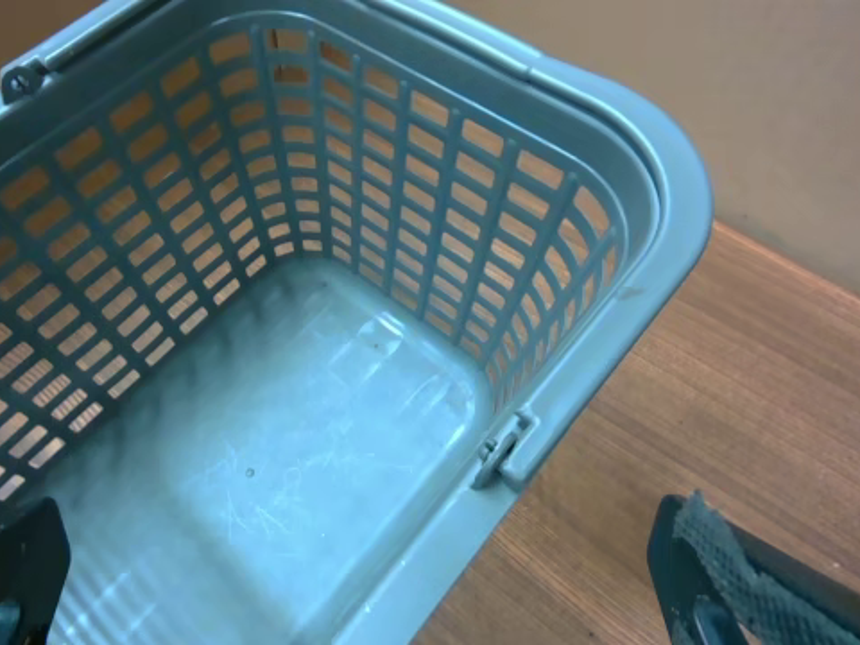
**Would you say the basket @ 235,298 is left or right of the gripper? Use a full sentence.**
Relative to the gripper, the basket @ 235,298 is on the left.

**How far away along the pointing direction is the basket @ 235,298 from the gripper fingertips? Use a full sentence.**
The forward offset of the basket @ 235,298 from the gripper's fingertips along the gripper's axis is 38.2 centimetres.

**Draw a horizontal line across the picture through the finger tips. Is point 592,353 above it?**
Yes.

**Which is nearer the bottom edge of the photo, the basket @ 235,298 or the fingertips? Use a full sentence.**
The fingertips are nearer the bottom of the photo than the basket @ 235,298.

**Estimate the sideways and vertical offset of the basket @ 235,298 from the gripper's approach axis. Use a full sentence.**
The alignment correction needed for the basket @ 235,298 in the end effector's frame is 10.7 centimetres left and 12.6 centimetres down.

